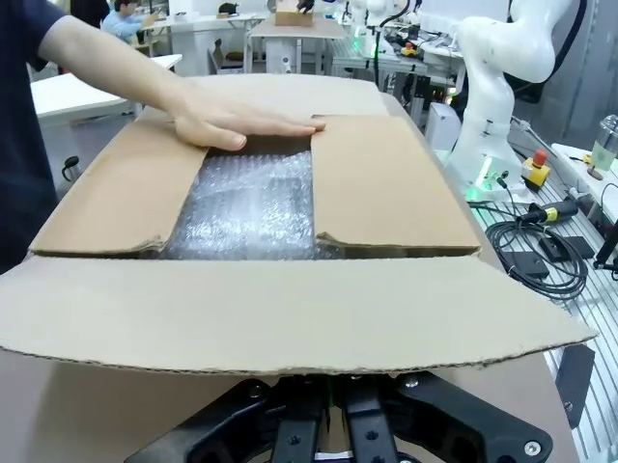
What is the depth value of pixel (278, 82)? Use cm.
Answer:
48 centimeters
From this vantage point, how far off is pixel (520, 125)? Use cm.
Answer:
326 centimeters
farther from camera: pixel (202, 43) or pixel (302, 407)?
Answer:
pixel (202, 43)
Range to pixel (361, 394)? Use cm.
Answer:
10 centimeters
